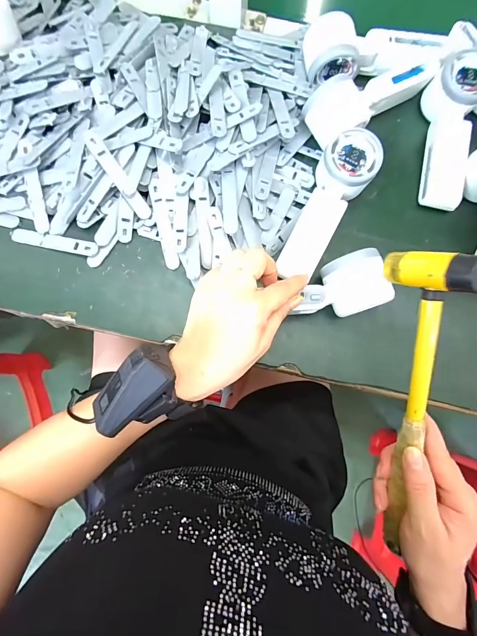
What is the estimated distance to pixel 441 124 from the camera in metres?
0.380

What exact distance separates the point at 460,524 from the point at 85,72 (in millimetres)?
550

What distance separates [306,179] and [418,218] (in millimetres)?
139

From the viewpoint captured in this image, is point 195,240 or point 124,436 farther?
point 195,240

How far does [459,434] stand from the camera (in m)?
0.881

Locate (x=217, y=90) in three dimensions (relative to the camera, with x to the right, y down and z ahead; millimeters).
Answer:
(-23, -251, 364)

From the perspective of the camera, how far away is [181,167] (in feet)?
1.150

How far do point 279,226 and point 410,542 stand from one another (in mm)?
306

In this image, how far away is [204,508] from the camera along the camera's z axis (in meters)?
0.225

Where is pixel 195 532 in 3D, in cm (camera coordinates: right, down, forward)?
(-2.7, 13.5, 20.7)

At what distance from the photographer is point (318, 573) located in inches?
8.08

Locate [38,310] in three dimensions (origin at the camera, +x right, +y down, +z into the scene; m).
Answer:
(-0.205, -0.008, 0.338)

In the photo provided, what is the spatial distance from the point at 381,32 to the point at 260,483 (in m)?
0.511

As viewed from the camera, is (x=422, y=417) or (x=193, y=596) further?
(x=422, y=417)

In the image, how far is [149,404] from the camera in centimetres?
23.4

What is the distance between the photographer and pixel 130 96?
1.164 feet

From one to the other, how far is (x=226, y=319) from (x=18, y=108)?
0.325 metres

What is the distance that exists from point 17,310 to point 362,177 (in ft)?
1.236

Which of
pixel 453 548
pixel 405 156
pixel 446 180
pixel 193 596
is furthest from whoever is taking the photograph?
pixel 405 156

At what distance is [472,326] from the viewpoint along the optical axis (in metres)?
0.354

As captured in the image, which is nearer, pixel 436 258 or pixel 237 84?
pixel 436 258

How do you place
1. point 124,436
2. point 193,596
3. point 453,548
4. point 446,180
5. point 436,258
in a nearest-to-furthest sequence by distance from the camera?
point 193,596 → point 436,258 → point 453,548 → point 124,436 → point 446,180

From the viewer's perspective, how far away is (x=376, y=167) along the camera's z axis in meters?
0.336
